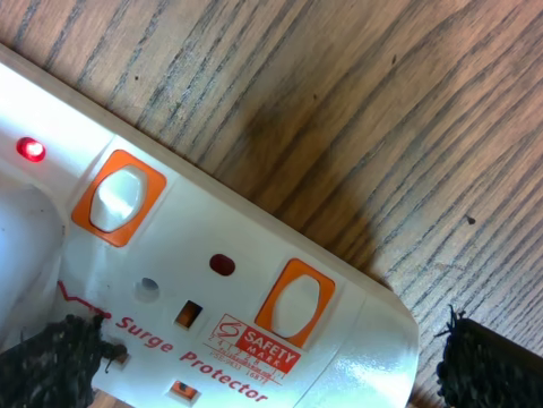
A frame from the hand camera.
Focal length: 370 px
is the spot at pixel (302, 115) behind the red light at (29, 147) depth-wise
yes
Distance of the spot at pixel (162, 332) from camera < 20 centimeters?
yes
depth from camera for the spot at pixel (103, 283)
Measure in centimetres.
9.8 centimeters from the camera.
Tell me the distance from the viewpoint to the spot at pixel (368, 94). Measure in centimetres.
It's about 11.1 centimeters away.
